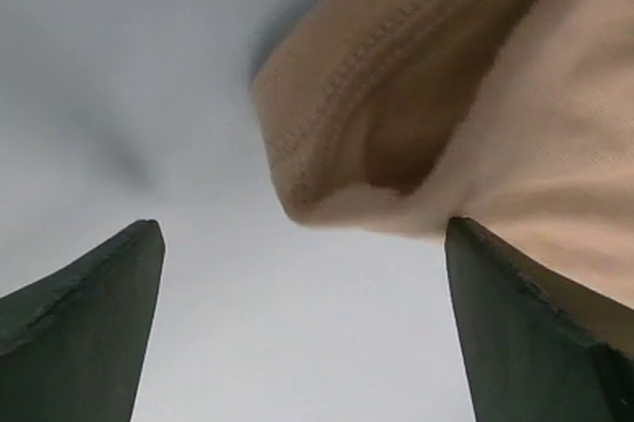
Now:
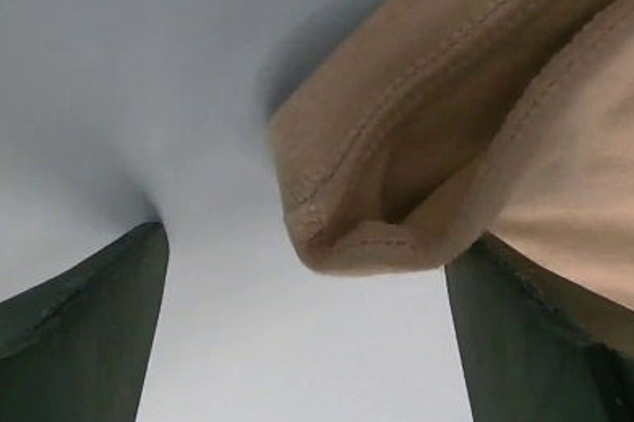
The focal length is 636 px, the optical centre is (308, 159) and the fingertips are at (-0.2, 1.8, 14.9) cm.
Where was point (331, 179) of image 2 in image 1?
[311, 134]
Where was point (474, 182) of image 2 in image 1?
[451, 142]
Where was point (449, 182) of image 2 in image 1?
[432, 144]
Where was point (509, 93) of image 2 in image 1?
[480, 61]
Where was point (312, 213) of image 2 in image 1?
[298, 166]
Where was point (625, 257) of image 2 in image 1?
[597, 221]
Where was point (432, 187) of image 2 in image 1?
[414, 148]
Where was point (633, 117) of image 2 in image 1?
[589, 76]
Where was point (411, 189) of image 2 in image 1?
[390, 147]
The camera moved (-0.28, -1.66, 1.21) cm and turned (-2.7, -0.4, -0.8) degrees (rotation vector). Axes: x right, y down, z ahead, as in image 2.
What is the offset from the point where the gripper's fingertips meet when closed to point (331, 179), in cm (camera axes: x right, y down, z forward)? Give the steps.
In image 1: (311, 134)
Lens distortion: small
Corrected for the turn = (311, 134) rotated by (2.7, 0.4, 0.8) degrees = (316, 104)
Shift in y = 104 - 179 = -75 px
Pixels from centre = 104 - 159 = -55 px
Depth = (focal length * move down - pixels from centre * move ahead) / shift = (636 * (-1.66) - (-55) * 1.21) / (-75) = (-1055.76 - (-66.55)) / (-75) = -989.21 / (-75) = 13.2 cm
Right of the camera = (x - centre x) * depth / focal length = (331 - 308) * 13.2 / 636 = 0.5 cm
Down from the camera = (y - centre y) * depth / focal length = (179 - 159) * 13.2 / 636 = 0.4 cm
Offset = (right, down, depth) - fingertips = (0.5, 0.4, 13.2) - (-0.2, 1.8, 14.9) = (0.7, -1.4, -1.7) cm
Between the fingers? no
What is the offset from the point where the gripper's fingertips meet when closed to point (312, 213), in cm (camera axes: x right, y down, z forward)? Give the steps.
In image 1: (298, 166)
Lens distortion: small
Corrected for the turn = (298, 166) rotated by (2.7, 0.4, 0.8) degrees = (303, 136)
Shift in y = 136 - 213 = -77 px
Pixels from centre = 136 - 159 = -23 px
Depth = (focal length * move down - pixels from centre * move ahead) / shift = (636 * (-1.66) - (-23) * 1.21) / (-77) = (-1055.76 - (-27.83)) / (-77) = -1027.93 / (-77) = 13.3 cm
Right of the camera = (x - centre x) * depth / focal length = (312 - 308) * 13.3 / 636 = 0.1 cm
Down from the camera = (y - centre y) * depth / focal length = (213 - 159) * 13.3 / 636 = 1.1 cm
Offset = (right, down, depth) - fingertips = (0.1, 1.1, 13.3) - (-0.2, 1.8, 14.9) = (0.3, -0.7, -1.6) cm
Between the fingers? maybe
